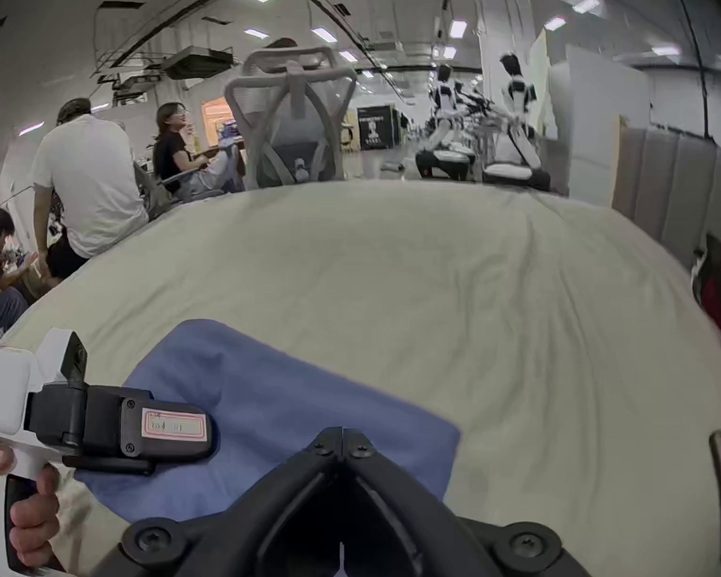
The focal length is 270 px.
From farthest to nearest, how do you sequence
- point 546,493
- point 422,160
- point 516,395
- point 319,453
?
point 422,160 → point 516,395 → point 546,493 → point 319,453

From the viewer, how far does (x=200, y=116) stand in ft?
18.399

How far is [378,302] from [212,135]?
812.0 cm

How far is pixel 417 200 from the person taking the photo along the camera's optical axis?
68.5 cm

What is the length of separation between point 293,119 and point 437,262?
0.903 meters

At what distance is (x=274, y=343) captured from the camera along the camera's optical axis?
10.69 inches

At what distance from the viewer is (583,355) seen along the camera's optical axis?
222 millimetres

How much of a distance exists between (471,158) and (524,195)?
2.959 metres

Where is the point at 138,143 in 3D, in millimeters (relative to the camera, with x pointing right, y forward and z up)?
(-5610, 4736, 3931)

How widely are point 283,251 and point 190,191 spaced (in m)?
1.386

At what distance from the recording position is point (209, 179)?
1374 millimetres

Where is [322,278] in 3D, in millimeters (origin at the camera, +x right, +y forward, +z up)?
(-53, 378, 15)

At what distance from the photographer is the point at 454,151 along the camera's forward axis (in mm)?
3192

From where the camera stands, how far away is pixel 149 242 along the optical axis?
0.689m

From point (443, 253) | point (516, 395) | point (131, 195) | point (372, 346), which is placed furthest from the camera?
point (131, 195)

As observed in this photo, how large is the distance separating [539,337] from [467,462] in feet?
0.551

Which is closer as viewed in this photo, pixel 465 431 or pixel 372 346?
pixel 465 431

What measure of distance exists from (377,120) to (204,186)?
5.964 meters

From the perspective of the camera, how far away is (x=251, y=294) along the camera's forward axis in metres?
0.358

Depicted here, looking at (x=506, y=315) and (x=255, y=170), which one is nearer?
(x=506, y=315)

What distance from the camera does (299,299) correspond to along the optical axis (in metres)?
0.339

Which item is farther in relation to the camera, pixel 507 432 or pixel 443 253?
pixel 443 253

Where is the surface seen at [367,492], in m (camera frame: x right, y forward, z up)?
(0.003, 0.064, -0.059)
